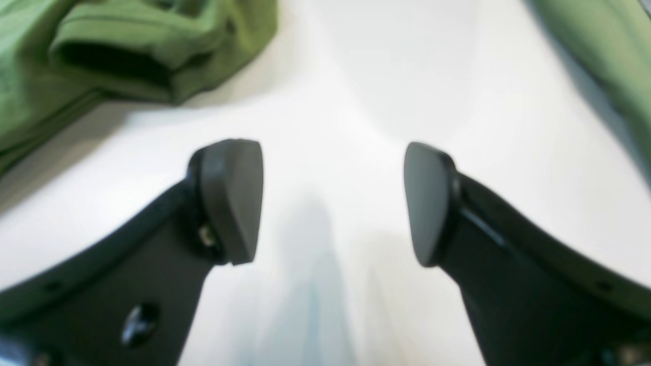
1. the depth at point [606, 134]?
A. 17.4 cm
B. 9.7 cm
A
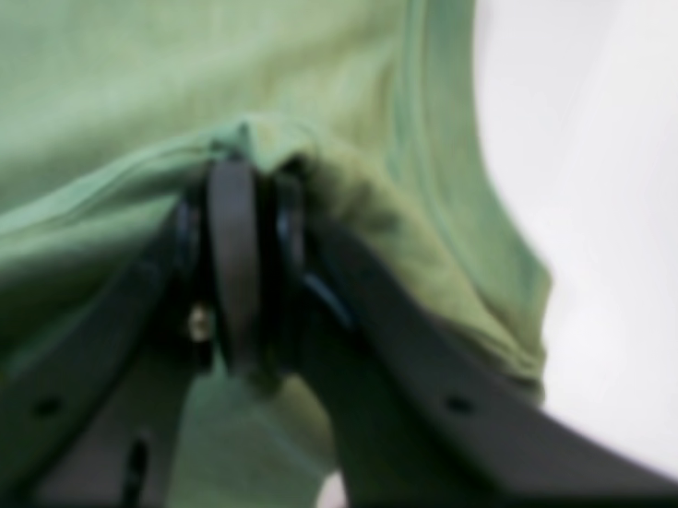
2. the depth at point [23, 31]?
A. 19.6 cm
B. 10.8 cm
A
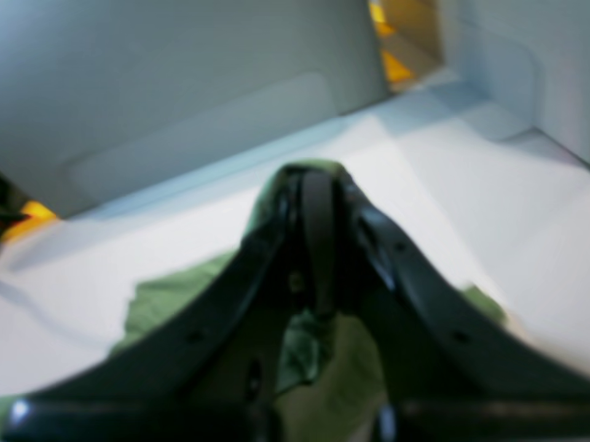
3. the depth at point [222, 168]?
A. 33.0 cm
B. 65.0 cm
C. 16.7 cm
B
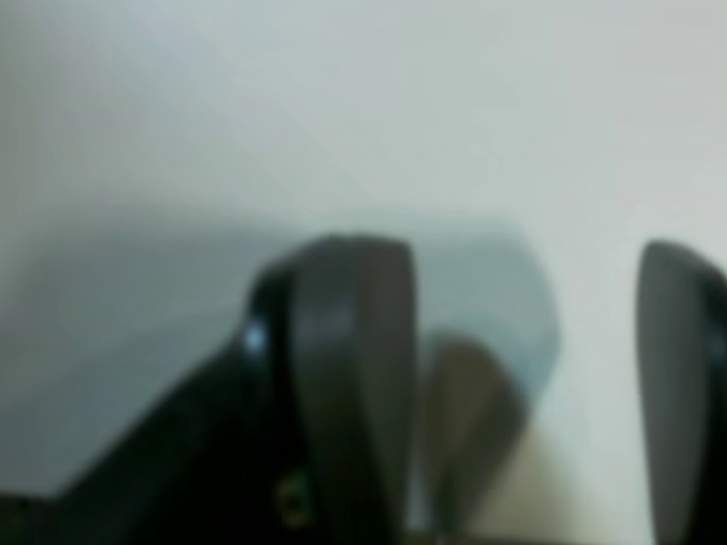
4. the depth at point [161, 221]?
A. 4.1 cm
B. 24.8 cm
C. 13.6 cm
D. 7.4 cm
C
